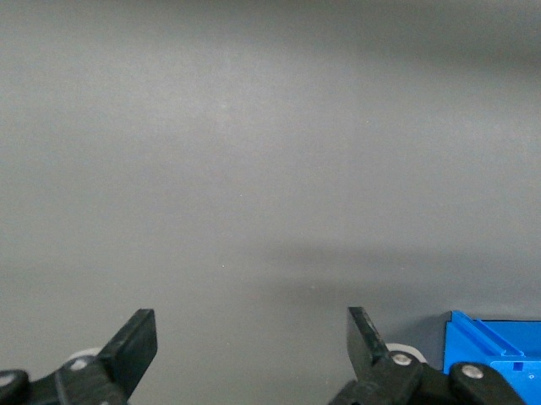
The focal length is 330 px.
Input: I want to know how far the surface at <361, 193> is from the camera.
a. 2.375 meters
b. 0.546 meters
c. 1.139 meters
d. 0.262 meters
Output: b
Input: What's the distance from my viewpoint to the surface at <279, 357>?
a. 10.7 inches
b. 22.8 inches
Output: b
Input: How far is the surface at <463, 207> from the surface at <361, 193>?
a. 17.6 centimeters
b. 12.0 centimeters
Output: a
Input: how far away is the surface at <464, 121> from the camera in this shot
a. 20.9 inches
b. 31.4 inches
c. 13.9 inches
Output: a
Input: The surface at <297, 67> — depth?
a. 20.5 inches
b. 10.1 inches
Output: a
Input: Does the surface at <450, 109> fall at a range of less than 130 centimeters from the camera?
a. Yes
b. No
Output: a
